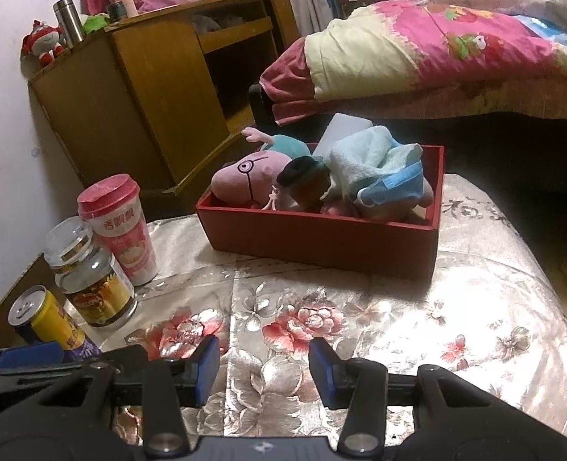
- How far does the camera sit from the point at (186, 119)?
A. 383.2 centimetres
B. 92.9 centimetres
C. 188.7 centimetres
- B
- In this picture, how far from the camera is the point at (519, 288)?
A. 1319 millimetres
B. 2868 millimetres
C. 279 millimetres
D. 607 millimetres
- C
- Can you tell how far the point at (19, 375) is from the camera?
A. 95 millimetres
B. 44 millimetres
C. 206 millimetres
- A
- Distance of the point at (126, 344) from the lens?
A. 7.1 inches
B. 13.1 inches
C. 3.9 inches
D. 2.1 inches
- B
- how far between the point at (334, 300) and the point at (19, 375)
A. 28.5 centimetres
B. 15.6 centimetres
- A
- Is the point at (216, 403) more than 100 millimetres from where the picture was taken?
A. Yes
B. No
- A
